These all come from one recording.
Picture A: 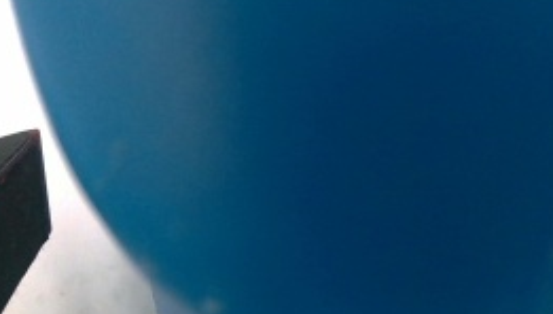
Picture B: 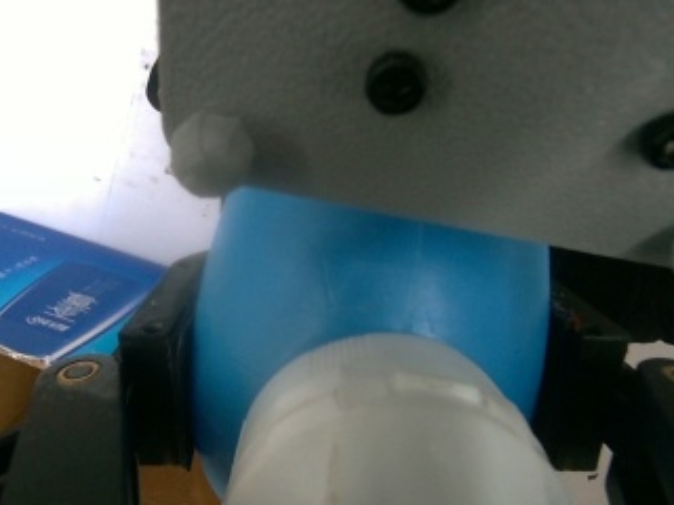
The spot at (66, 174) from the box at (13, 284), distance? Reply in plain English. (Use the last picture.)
~0.117 metres

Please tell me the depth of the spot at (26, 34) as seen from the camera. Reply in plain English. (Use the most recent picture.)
Close to 0.311 metres.

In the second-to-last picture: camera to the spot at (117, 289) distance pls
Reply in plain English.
Close to 0.159 metres.

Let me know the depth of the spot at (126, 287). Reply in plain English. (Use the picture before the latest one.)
About 0.160 metres from the camera.

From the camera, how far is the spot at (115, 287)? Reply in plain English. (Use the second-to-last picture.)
Estimated at 0.159 metres.

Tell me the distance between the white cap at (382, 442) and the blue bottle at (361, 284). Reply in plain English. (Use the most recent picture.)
Approximately 0.025 metres.

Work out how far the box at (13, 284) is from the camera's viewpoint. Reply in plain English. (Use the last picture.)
0.258 metres, roughly.

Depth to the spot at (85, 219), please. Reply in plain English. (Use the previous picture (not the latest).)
The spot at (85, 219) sits about 0.170 metres away.

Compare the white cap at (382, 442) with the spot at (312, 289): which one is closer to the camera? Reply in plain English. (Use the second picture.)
The white cap at (382, 442), it seems.

